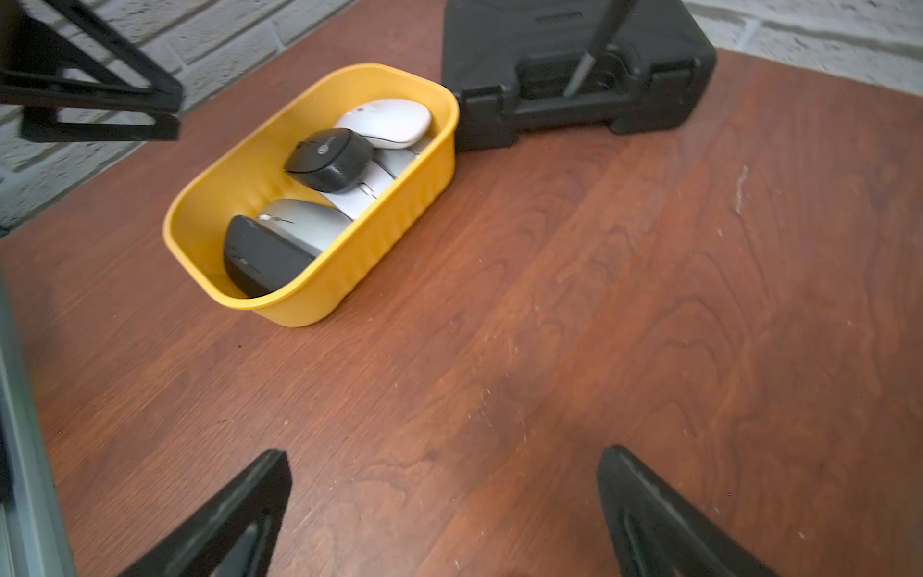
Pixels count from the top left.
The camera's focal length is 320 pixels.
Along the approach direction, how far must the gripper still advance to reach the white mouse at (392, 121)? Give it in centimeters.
Around 27.0 centimeters.
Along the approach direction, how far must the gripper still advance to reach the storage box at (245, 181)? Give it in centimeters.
Around 25.3 centimeters.
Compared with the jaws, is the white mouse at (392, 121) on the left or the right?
Left.
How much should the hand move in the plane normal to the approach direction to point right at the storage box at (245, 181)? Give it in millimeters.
194 millimeters to the left, then 32 millimeters up.
